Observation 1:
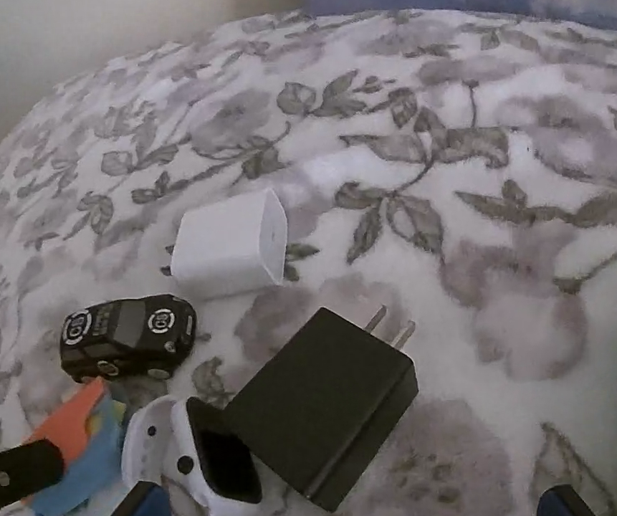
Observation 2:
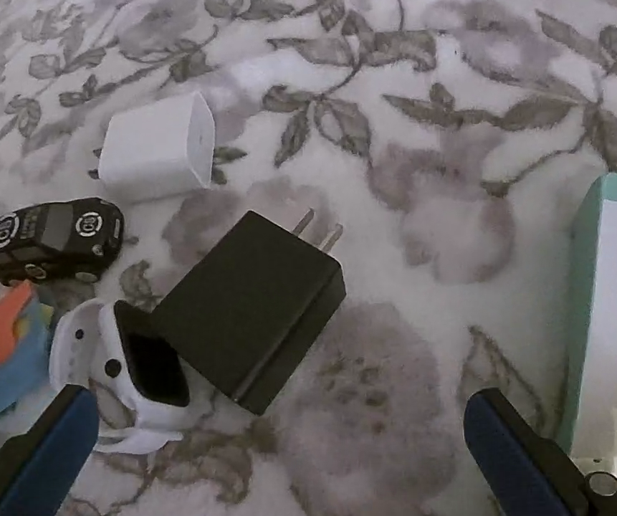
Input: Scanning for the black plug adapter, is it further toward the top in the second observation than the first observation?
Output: yes
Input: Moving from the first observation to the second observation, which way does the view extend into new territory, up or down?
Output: down
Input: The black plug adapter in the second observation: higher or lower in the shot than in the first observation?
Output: higher
